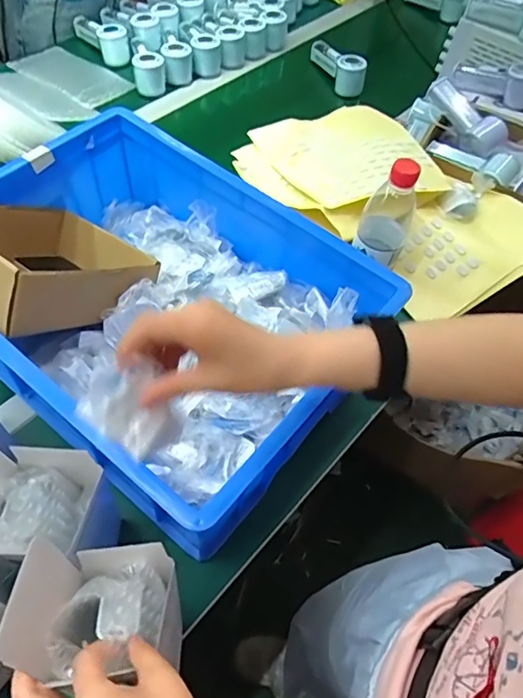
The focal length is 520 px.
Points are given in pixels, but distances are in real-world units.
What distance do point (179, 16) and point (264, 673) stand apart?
1.373m

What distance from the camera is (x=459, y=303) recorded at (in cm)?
71.7

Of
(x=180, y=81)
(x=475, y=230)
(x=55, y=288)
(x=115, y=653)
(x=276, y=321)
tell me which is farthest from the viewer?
(x=180, y=81)

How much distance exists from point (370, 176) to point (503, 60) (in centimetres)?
40.0

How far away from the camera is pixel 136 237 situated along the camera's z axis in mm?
699

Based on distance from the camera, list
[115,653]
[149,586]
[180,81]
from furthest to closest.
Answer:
1. [180,81]
2. [149,586]
3. [115,653]

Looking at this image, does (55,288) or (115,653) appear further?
(55,288)

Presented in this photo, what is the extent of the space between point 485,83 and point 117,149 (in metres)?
0.653

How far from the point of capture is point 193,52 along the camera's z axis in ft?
3.199

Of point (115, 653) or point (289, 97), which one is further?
point (289, 97)

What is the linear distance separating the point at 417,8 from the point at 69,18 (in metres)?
0.780

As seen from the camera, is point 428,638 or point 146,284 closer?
point 428,638

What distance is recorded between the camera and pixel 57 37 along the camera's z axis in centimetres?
104.7

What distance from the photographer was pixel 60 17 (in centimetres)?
102.3

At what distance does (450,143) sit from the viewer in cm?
87.7

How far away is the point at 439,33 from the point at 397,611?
47.26 inches

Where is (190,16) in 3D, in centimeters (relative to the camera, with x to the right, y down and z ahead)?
(-14.7, -68.9, 107.0)

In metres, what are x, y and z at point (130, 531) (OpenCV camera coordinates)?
(-0.145, 0.201, 0.568)

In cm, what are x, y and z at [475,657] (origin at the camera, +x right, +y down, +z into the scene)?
(11.4, 16.4, 27.5)

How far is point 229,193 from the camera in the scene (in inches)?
25.04

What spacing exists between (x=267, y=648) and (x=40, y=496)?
91.9 centimetres

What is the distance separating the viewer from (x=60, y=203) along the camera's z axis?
67.9cm

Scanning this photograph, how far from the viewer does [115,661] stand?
1.078ft
